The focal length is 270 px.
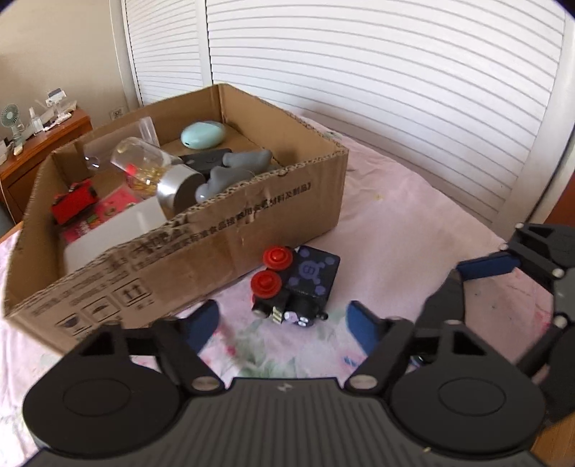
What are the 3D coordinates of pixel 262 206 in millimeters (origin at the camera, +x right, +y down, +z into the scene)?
(-13, -21, 156)

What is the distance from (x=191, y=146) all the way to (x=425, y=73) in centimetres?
34.7

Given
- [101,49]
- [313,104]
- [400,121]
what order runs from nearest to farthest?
[400,121]
[313,104]
[101,49]

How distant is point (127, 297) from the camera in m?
0.14

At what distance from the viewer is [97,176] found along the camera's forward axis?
0.27 meters

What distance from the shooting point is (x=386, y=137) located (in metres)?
0.42

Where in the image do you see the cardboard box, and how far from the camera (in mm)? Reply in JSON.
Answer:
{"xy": [251, 230], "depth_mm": 162}

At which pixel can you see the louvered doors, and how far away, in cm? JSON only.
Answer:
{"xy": [359, 89], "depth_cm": 39.5}

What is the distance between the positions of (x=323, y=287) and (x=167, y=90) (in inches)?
41.86

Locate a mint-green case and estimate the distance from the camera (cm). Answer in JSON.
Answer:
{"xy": [203, 134], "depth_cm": 28.2}

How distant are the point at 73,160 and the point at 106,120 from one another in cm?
118.4

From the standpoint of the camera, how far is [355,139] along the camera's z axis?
18.32 inches

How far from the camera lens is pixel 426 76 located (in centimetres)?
30.2

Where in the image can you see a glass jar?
(151, 172)

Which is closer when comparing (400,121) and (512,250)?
(512,250)

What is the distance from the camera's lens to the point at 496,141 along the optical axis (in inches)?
11.07

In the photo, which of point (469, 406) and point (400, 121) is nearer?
point (469, 406)

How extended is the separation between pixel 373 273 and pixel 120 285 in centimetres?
17.3

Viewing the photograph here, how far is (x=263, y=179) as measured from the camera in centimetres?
14.3

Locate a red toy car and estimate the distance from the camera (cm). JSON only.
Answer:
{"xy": [73, 201], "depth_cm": 18.3}

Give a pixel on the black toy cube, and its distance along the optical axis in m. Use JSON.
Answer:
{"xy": [301, 283], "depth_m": 0.162}

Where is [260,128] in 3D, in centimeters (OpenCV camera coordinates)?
(-2.7, -12.0, 26.8)

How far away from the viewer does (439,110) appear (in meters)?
0.32
